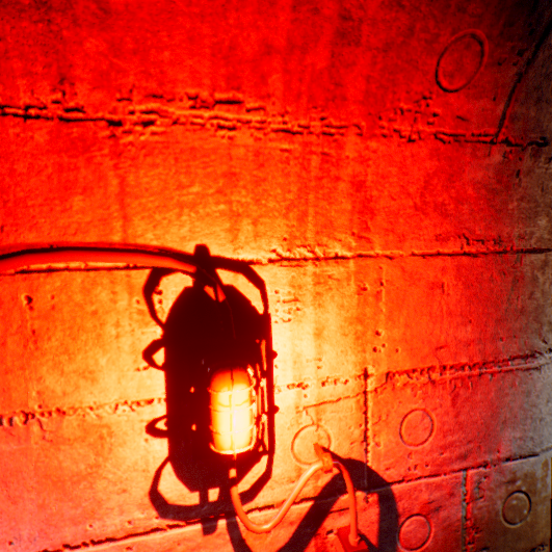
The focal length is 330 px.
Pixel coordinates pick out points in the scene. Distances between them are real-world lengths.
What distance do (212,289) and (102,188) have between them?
326 millimetres

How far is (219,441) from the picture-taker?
0.72 metres

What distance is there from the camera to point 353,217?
0.87 meters

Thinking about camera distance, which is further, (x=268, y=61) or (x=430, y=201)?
(x=430, y=201)

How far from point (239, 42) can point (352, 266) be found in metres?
0.58

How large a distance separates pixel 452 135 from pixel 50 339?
109 centimetres

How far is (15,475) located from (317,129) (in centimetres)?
105

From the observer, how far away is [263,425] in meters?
0.83

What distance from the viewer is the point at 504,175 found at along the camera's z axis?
93 cm

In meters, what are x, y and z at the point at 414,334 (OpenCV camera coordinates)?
(0.40, 0.17, 0.98)

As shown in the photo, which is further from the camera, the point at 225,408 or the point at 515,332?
the point at 515,332

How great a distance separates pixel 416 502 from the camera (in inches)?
40.3

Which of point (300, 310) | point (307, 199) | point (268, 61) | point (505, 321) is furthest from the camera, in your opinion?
point (505, 321)

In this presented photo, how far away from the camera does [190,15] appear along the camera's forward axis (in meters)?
0.60

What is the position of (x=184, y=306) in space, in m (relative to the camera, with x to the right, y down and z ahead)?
(-0.22, 0.07, 0.81)

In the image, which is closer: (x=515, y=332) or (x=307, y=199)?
(x=307, y=199)

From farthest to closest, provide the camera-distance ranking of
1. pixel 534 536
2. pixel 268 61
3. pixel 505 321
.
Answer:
1. pixel 534 536
2. pixel 505 321
3. pixel 268 61

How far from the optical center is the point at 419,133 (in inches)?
32.4

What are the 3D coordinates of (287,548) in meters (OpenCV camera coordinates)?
(0.03, 0.75, 0.94)

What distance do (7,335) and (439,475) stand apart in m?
1.23

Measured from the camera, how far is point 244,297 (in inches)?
33.2

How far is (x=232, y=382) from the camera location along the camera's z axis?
0.70 m

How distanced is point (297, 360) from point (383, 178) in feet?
1.73
